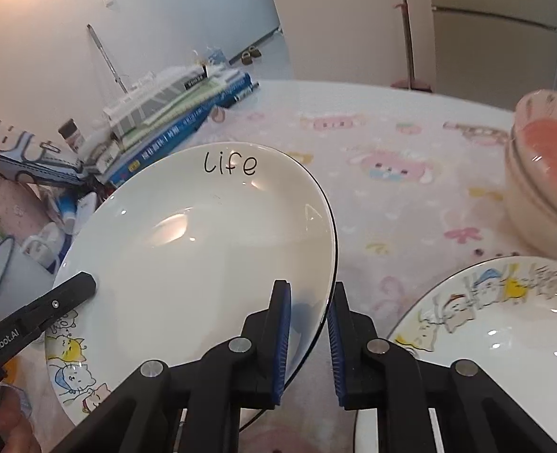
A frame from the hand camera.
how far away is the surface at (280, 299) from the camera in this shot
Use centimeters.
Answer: Looks like 10.7 cm.
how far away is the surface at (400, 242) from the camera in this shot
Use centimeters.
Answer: Looks like 21.4 cm.
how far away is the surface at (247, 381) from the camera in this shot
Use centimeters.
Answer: Looks like 6.9 cm.
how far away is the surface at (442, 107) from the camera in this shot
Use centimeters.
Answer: Looks like 30.8 cm.
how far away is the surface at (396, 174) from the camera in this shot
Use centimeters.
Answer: Looks like 26.0 cm.
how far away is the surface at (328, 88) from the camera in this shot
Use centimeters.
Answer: Looks like 40.4 cm.
